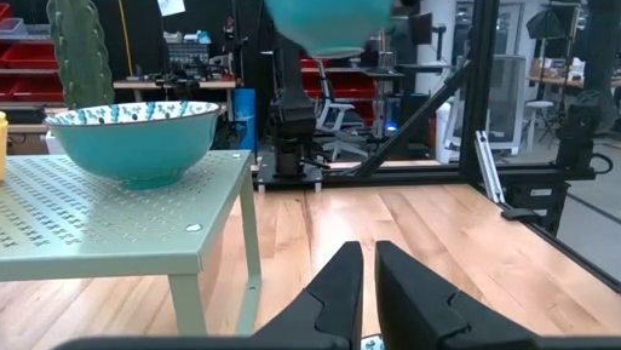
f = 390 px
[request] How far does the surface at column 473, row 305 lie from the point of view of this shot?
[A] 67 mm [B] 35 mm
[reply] A
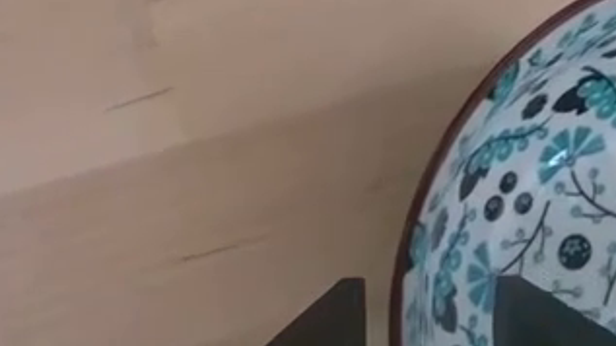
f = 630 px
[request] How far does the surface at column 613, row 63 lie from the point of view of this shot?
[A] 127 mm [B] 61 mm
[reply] A
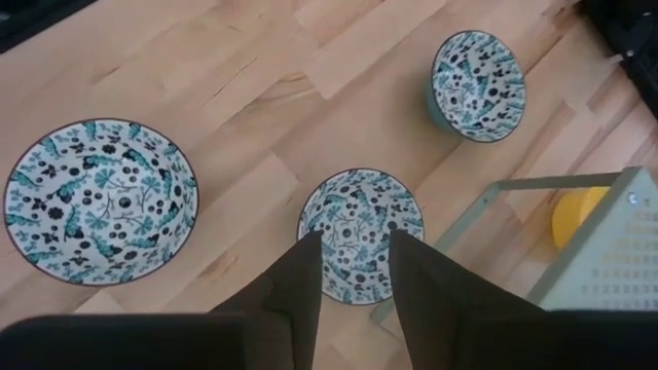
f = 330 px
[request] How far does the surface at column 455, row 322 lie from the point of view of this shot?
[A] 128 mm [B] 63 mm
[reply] B
